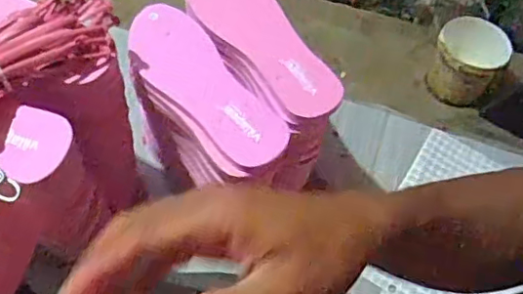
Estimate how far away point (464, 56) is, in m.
1.006
